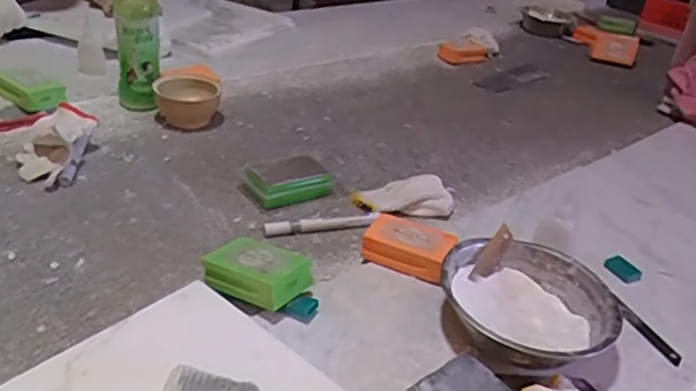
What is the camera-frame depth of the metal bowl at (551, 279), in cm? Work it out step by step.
Edges: (450, 306), (618, 306)
True size parallel to the image plane ≈ 16.1 cm
Size in pixels = 618 - 450 = 168 px
Focal length ≈ 600 px
Depth = focal length · true size / size in pixels = 600 · 16.1 / 168 = 57.5 cm
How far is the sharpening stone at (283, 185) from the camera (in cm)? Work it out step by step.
Edges: (247, 191), (328, 171)
True size parallel to the image plane ≈ 10.6 cm
Size in pixels = √((328 - 247)² + (191 - 171)²) = 83 px
Depth = focal length · true size / size in pixels = 600 · 10.6 / 83 = 76.6 cm
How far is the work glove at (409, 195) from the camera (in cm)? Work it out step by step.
Edges: (350, 195), (452, 195)
True size parallel to the image plane ≈ 13.1 cm
Size in pixels = 452 - 350 = 102 px
Depth = focal length · true size / size in pixels = 600 · 13.1 / 102 = 77.1 cm
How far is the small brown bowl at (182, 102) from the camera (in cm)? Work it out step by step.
Edges: (153, 92), (221, 92)
True size parallel to the image plane ≈ 10.3 cm
Size in pixels = 221 - 153 = 68 px
Depth = focal length · true size / size in pixels = 600 · 10.3 / 68 = 90.9 cm
